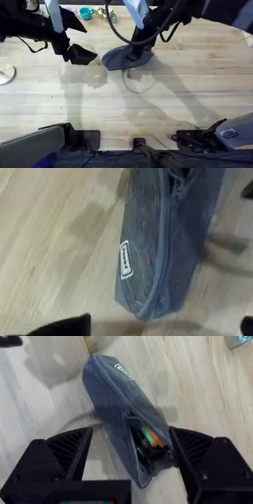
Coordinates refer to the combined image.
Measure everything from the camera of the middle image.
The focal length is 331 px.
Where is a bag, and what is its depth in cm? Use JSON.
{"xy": [162, 231], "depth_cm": 29.1}
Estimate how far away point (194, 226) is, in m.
0.334
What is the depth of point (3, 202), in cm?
41.0
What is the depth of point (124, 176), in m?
0.402
